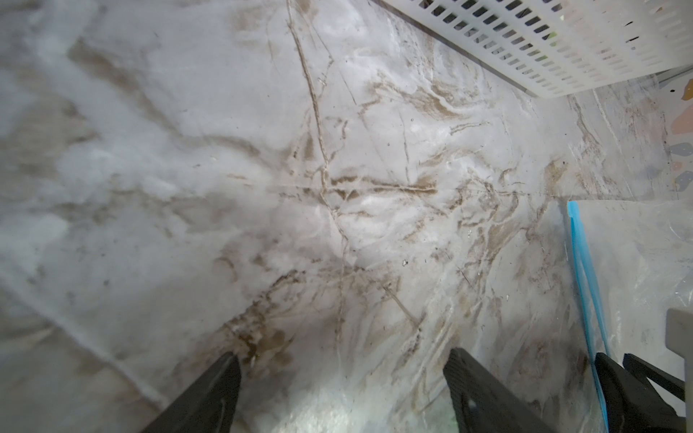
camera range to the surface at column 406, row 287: 5.6 inches
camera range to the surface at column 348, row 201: 5.2 inches
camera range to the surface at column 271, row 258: 4.3 inches
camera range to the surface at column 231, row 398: 3.4 inches
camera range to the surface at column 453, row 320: 6.2 inches
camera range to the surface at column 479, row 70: 8.2 inches
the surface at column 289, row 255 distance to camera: 4.4 inches
